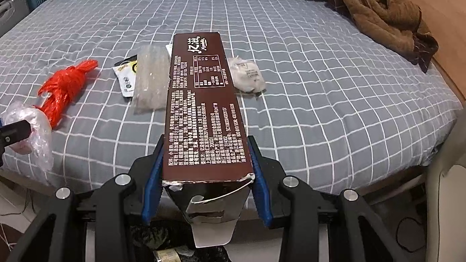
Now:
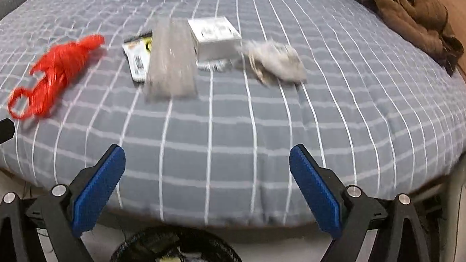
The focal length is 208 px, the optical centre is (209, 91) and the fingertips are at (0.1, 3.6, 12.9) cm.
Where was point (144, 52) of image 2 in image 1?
[131, 73]
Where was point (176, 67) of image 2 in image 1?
[155, 87]
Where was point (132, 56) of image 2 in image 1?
[122, 77]
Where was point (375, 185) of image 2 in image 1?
[330, 177]
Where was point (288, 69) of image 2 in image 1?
[247, 82]
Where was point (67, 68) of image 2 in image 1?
[69, 89]
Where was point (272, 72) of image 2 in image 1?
[234, 86]
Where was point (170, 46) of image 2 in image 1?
[151, 70]
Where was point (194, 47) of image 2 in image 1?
[170, 69]
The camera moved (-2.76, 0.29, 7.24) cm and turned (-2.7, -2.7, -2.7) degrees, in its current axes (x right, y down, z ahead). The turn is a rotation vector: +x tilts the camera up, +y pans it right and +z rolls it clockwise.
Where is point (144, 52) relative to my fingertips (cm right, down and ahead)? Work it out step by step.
Match in image 1: (131, 73)
Lens distortion: small
Corrected for the turn = (131, 73) rotated by (2.7, 2.7, 2.7) degrees = (143, 60)
Shift in y = 60 - 52 = 8 px, too small to triangulate
Depth by eye ≈ 31.2 cm
Right of the camera ≈ -10.2 cm
Down from the camera ≈ -6.0 cm
Offset = (right, down, depth) - fingertips = (-10.2, -6.0, 31.2) - (0.1, 3.6, 12.9) = (-10.3, -9.6, 18.3) cm
Between the fingers? no
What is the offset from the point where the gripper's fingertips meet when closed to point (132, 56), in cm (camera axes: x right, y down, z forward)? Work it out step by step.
Match in image 1: (122, 77)
Lens distortion: small
Corrected for the turn = (122, 77) rotated by (2.7, 2.7, 2.7) degrees = (134, 64)
Shift in y = 64 - 56 = 8 px, too small to triangulate
Depth by eye ≈ 30.1 cm
Right of the camera ≈ -11.7 cm
Down from the camera ≈ -5.3 cm
Offset = (right, down, depth) - fingertips = (-11.7, -5.3, 30.1) - (0.1, 3.6, 12.9) = (-11.8, -8.9, 17.2) cm
Between the fingers? no
